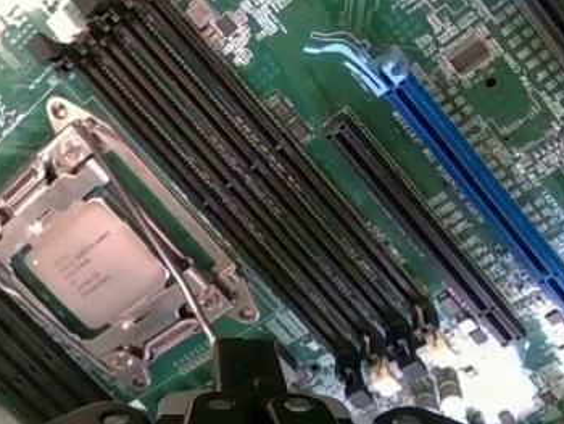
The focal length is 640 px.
In this picture, how far from the camera is the cpu at (94, 260)? 21.6 centimeters
From where the camera stands, is the metal retention bracket at (158, 321) or the green motherboard at (456, 34) closer? the green motherboard
Which is nearer in depth, the point at (152, 179) or the point at (126, 12)? the point at (126, 12)
The point at (440, 147) and the point at (194, 284): which is further from the camera? the point at (194, 284)
Estimate depth: the point at (137, 58). 19.3 centimeters
Depth to the point at (530, 103), please. 19.0 centimeters
What depth would a depth sensor at the camera report for the point at (373, 270)? 21.2 centimeters
How much distance lies between the metal retention bracket at (158, 321) and the green motherboard at (456, 34), point to point? 13.6 centimeters
